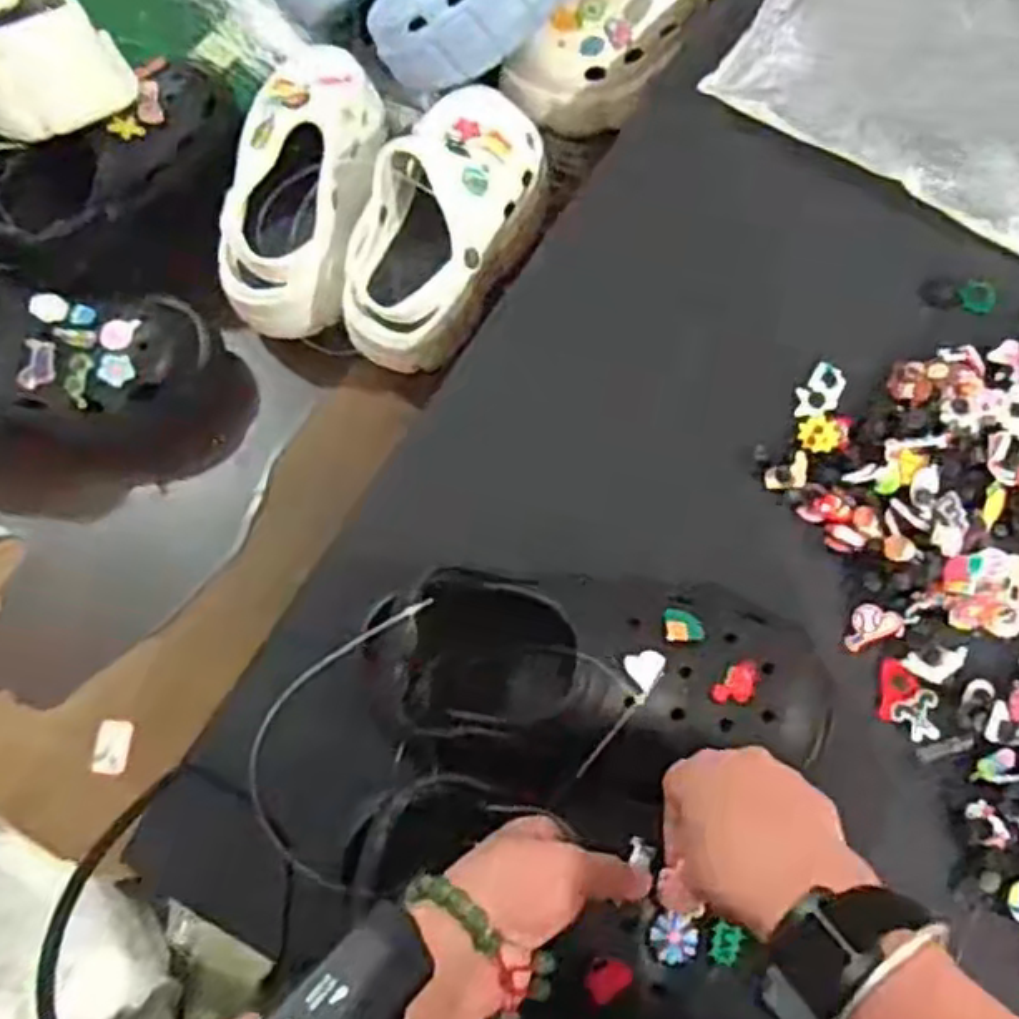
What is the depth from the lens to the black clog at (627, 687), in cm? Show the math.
Edges: (371, 672), (830, 707)
True size across the view ≈ 26.1 cm
Apparent size = √((830 - 371)² + (707 - 672)²) = 460 px
Focal length ≈ 1010 px
Distance from the camera = focal length · true size / apparent size = 1010 · 26.1 / 460 = 57.3 cm
